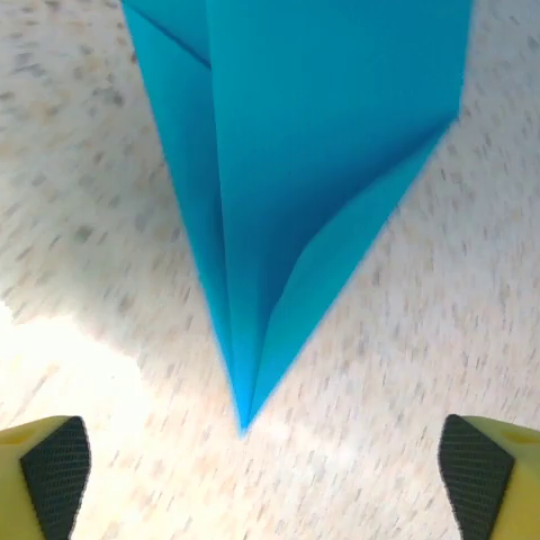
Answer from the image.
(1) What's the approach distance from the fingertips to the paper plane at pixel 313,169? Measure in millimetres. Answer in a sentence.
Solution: The paper plane at pixel 313,169 lies ahead of the gripper tips, along the gripper axis, by 67 millimetres.
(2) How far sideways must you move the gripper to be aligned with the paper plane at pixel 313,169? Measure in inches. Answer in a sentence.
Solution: In the left-right direction, the paper plane at pixel 313,169 is displaced from the claw by 0.6 inches right.
